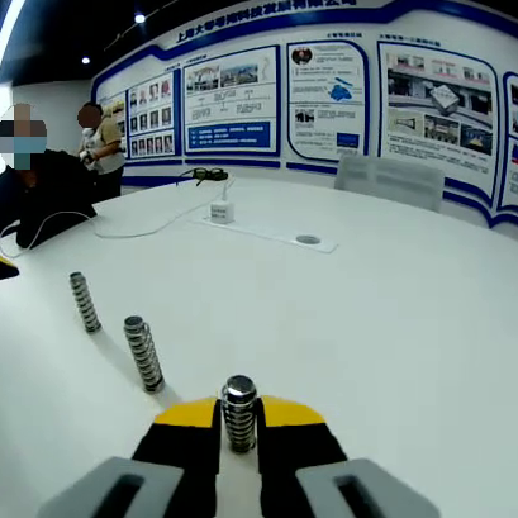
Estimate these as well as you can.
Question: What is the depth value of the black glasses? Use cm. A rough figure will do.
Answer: About 103 cm

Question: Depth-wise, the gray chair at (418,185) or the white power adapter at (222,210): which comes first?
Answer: The white power adapter

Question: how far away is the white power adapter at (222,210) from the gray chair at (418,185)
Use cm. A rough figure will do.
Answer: About 75 cm

